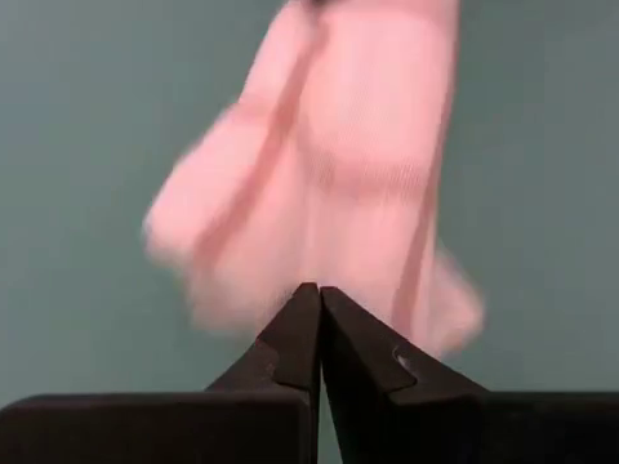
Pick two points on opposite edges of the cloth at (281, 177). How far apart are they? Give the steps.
Real span ~ 8.9 cm
Endpoints: (168, 177), (437, 177)
Apparent span = 437 - 168 = 269 px
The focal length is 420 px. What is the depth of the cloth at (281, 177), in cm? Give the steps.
Depth = focal length * real span / apparent span = 420 * 8.9 / 269 = 13.9 cm
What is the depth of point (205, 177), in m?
0.14
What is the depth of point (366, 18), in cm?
14.4
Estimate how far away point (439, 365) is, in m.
0.07
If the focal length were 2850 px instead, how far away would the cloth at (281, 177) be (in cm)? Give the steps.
Depth = focal length * real span / apparent span = 2850 * 8.9 / 269 = 94.3 cm
